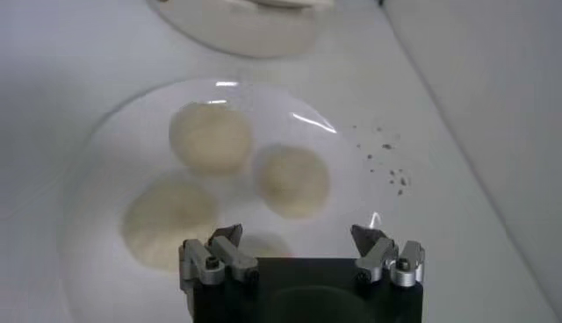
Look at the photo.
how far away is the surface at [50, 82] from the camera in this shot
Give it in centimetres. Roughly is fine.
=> Approx. 30 cm.
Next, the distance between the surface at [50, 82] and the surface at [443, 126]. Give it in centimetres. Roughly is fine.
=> Approx. 51 cm.
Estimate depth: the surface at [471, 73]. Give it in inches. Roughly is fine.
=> Approx. 18 in.
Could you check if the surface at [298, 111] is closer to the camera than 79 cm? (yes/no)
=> Yes.
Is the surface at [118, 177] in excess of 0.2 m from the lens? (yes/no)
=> Yes.
